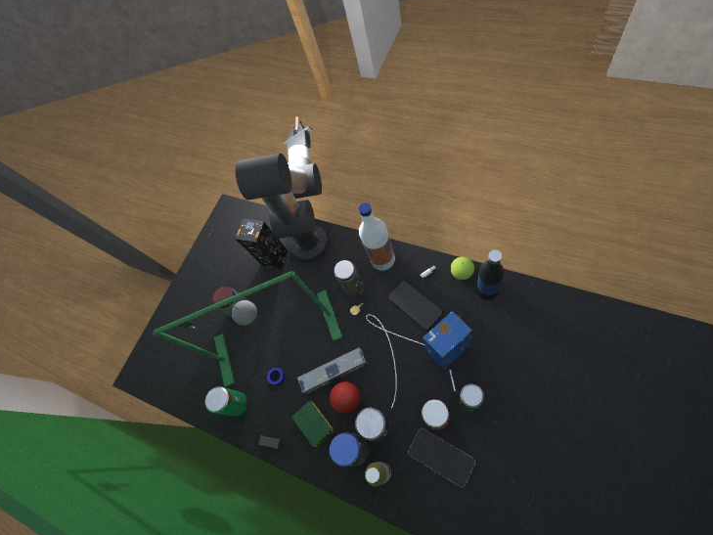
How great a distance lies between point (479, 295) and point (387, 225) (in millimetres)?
934

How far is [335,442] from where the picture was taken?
971 millimetres

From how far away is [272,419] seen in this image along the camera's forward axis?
1154mm

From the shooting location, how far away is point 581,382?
102.9cm

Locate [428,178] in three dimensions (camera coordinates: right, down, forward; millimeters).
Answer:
(367, -451, 2092)

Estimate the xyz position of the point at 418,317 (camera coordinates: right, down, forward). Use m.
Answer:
(0.175, 0.142, 1.175)

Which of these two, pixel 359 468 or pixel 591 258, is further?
pixel 591 258

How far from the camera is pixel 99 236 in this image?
167.4cm

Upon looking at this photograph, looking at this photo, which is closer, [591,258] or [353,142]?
[591,258]

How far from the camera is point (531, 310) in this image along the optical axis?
112.5cm

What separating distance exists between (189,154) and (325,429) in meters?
2.025

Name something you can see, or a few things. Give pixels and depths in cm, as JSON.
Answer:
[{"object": "jar", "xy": [348, 278], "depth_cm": 112.9}, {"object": "ball", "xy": [244, 312], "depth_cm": 100.2}, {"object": "phone", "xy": [415, 305], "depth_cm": 119.0}, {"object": "bottle", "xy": [376, 239], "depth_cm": 109.0}]

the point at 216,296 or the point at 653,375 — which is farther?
the point at 216,296

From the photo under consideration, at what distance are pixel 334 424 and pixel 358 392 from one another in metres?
0.115

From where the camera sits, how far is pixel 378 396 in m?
1.118

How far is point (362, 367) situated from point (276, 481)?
604 millimetres

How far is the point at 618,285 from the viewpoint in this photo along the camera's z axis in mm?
1695

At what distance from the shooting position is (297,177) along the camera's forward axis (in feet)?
3.769
